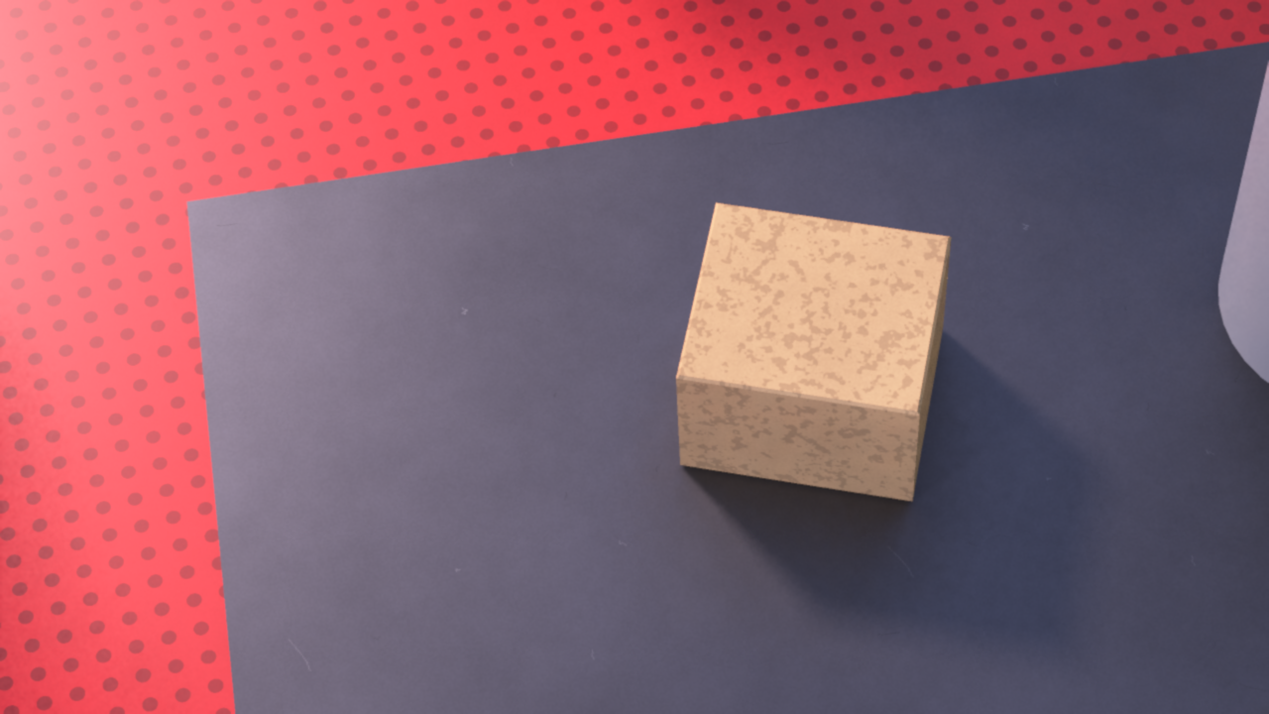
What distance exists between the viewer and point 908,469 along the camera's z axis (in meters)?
0.84

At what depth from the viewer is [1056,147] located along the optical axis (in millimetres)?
919

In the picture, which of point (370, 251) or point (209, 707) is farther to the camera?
point (370, 251)

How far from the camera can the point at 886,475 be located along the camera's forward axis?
0.85 meters

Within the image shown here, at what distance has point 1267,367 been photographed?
0.87 meters

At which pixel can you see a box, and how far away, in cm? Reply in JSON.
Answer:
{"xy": [812, 351], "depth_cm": 82.7}

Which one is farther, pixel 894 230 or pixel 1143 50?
pixel 1143 50

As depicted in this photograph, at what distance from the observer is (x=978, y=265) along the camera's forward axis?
898mm

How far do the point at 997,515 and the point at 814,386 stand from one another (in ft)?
0.24

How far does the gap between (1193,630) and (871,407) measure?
0.11m

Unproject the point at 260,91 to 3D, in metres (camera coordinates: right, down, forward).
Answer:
(-0.115, -0.082, 0.944)

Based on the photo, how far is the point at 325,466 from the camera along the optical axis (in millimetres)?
870

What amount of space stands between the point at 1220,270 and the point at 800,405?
15.0 centimetres

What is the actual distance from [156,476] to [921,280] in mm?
225

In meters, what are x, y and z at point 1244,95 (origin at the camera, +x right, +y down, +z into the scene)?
(0.185, -0.079, 0.927)

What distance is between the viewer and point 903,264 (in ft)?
2.76

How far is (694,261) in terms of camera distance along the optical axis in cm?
90.2

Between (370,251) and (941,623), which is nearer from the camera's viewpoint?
(941,623)
